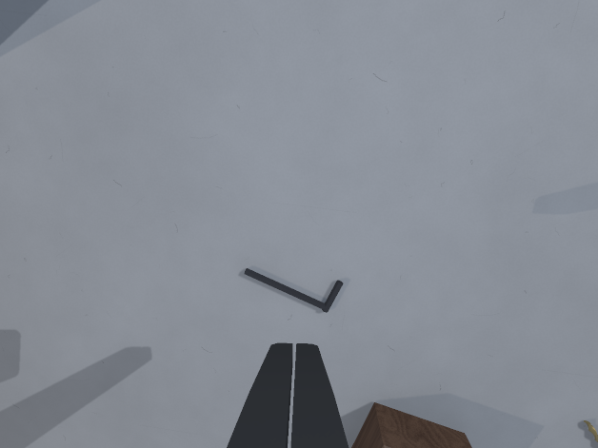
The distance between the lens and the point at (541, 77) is 5.3 inches.
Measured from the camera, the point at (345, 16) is 5.3 inches away.
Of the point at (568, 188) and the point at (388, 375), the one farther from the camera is the point at (388, 375).
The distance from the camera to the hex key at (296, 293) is 6.4 inches.
